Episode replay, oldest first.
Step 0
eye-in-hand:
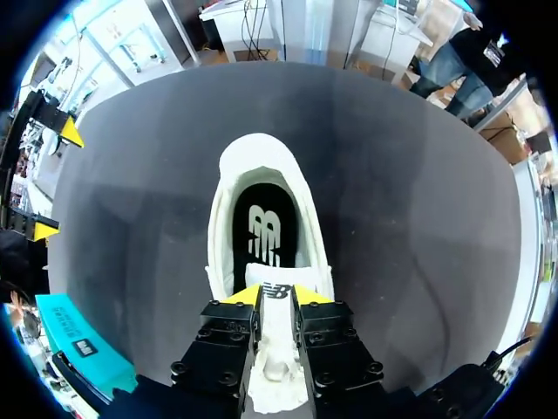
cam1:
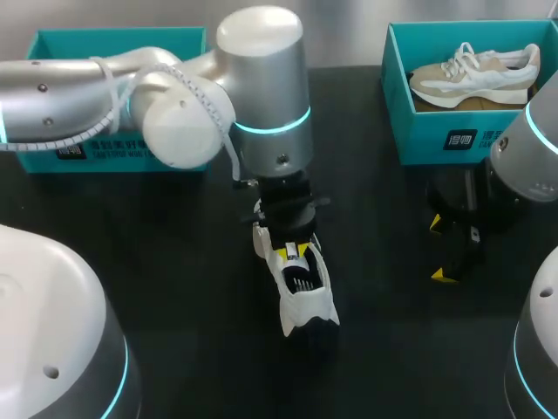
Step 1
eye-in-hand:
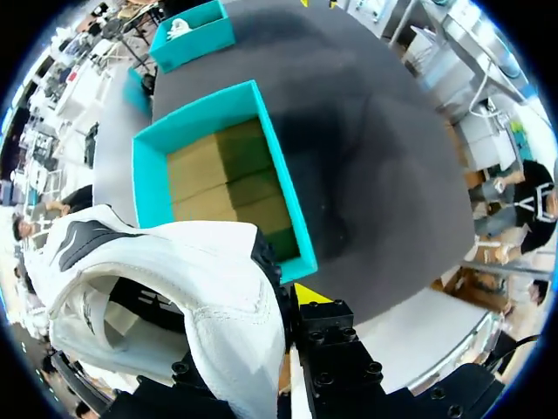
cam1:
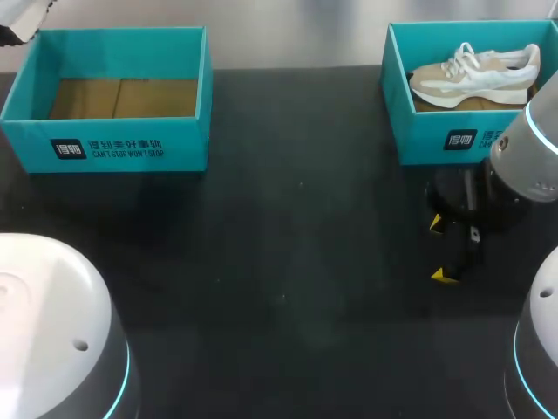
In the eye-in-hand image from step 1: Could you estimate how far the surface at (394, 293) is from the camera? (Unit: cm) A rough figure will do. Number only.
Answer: 39
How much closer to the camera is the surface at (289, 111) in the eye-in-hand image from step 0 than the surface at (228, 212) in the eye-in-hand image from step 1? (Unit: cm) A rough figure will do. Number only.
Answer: 17
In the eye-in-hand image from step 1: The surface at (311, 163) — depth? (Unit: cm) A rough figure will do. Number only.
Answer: 42
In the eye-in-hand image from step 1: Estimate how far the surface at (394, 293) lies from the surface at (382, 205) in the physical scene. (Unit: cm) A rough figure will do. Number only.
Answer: 24
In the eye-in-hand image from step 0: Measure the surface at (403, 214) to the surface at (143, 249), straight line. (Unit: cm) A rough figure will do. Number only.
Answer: 37
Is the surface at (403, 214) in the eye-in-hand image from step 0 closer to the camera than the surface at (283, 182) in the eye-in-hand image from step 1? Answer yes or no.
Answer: yes
